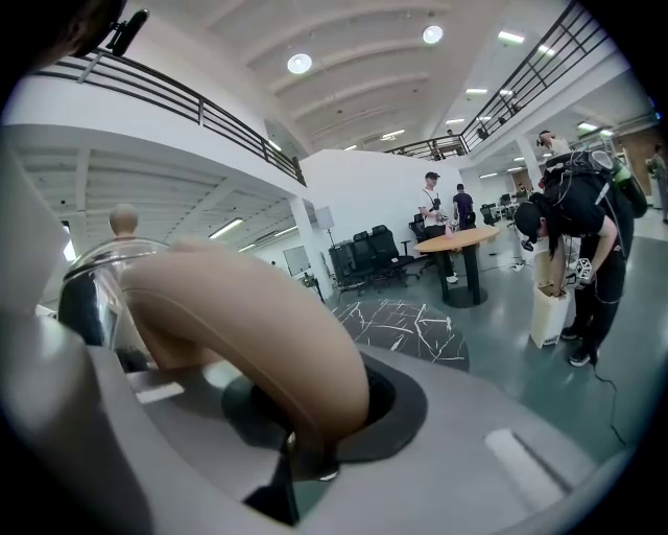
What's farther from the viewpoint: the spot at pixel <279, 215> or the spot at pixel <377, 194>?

the spot at pixel <279, 215>

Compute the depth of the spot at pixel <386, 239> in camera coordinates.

3.02 meters

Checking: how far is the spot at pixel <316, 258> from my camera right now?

3.36 meters

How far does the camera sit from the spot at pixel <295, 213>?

3.37 meters

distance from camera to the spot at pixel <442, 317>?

0.49 meters

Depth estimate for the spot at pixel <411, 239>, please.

3.58 meters

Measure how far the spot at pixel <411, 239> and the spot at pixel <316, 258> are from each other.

2.33 meters

